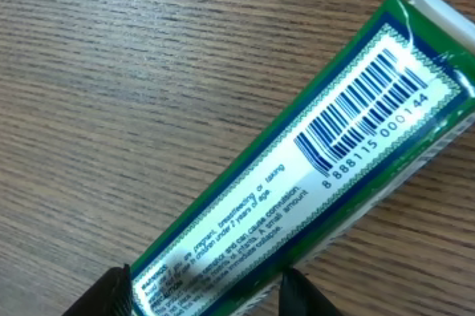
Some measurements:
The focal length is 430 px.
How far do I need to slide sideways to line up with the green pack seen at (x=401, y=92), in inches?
1.4 inches right
